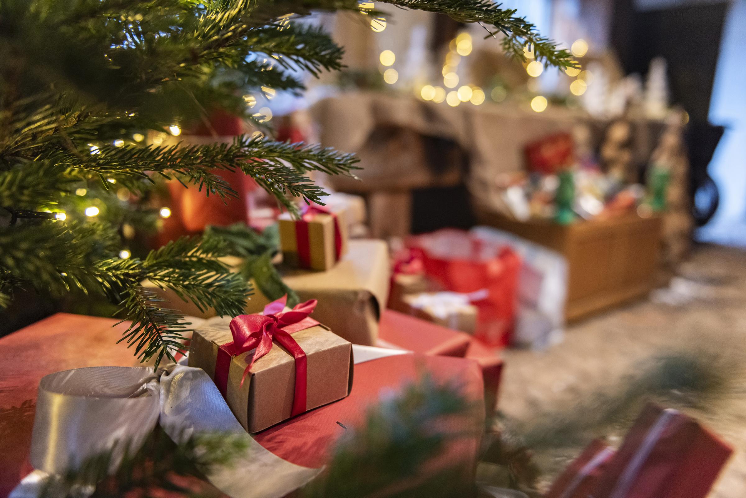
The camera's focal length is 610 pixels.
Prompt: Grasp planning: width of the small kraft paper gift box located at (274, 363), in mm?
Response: roughly 129 millimetres

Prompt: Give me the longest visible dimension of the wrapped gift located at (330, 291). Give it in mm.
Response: Roughly 251 millimetres.

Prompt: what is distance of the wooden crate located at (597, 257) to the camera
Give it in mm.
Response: It's roughly 1878 millimetres from the lens.

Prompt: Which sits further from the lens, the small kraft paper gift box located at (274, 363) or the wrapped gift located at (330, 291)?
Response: The wrapped gift is further.

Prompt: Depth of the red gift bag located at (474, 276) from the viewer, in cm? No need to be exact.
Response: Roughly 144 centimetres.

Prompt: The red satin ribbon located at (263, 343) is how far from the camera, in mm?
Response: Approximately 480 millimetres.

